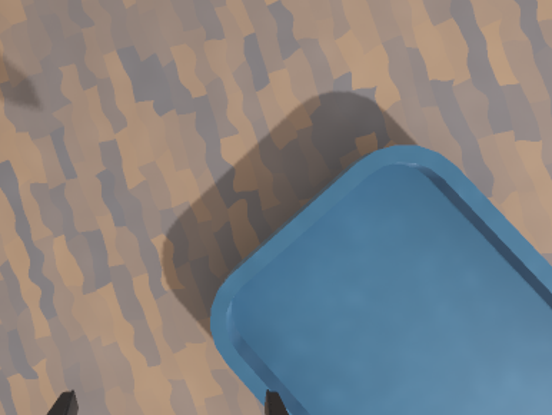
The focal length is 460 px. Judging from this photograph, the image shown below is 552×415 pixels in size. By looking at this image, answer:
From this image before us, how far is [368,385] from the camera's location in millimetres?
212

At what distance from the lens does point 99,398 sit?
8.63 inches

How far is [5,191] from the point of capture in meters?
0.21

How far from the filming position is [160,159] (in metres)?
0.21

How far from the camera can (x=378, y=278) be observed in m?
0.21

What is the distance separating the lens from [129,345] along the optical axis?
8.54 inches

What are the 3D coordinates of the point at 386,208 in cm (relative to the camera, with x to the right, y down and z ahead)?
(4.7, 0.0, 20.7)

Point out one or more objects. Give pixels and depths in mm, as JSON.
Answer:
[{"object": "tray", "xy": [449, 367], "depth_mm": 211}]

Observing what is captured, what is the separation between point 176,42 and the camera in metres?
0.21

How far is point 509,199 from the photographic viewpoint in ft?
0.68
